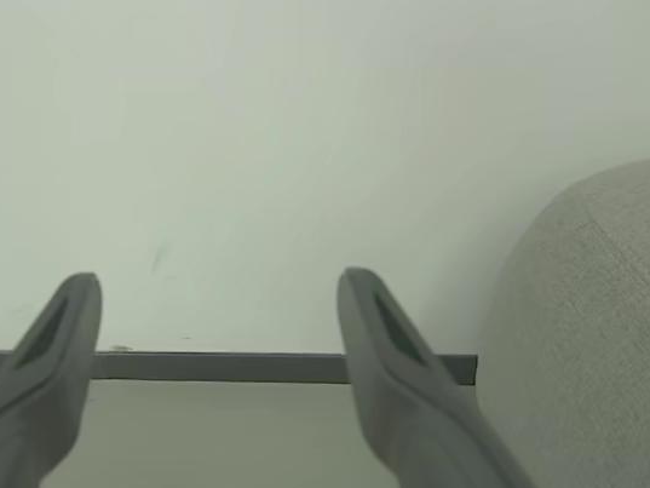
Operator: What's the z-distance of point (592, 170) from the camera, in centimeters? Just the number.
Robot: 56.1
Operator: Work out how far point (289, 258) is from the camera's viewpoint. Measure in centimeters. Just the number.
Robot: 60.6
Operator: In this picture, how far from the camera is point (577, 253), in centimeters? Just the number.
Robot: 41.3
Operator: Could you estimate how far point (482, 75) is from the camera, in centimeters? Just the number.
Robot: 51.0
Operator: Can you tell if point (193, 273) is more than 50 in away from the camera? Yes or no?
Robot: No.
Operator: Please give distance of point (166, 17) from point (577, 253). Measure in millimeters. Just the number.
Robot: 339
